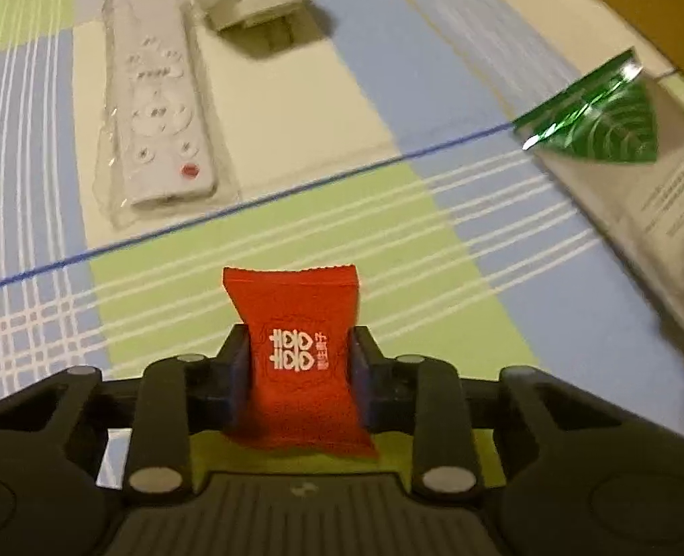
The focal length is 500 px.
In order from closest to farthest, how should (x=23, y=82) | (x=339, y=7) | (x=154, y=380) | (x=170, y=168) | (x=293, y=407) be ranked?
1. (x=154, y=380)
2. (x=293, y=407)
3. (x=170, y=168)
4. (x=23, y=82)
5. (x=339, y=7)

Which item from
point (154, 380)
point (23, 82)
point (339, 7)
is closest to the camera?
point (154, 380)

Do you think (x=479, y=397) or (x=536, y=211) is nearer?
(x=479, y=397)

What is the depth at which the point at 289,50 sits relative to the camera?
0.251m

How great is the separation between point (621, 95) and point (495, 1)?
145 millimetres

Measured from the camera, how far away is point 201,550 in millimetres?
51

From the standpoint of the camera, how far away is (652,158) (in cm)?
18.8

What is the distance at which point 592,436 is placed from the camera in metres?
0.070

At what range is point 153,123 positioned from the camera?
201 mm

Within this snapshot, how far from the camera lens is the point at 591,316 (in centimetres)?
19.2

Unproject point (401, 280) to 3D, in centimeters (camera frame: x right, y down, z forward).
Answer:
(2.3, 0.1, 19.4)

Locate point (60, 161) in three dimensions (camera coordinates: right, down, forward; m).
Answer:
(-0.131, -0.052, 0.203)

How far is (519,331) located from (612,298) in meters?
0.051

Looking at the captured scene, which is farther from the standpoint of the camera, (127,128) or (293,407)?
(127,128)

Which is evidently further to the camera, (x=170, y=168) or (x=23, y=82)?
(x=23, y=82)

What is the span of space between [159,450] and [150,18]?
23.8cm

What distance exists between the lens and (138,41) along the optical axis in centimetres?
21.8

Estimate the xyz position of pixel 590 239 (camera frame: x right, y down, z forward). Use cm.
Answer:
(11.4, -1.5, 21.1)

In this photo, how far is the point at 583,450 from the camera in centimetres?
6.7

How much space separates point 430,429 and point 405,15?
0.271 metres

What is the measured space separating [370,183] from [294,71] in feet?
0.262

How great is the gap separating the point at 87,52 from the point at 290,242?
0.172 meters

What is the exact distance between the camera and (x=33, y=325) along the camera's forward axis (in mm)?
168
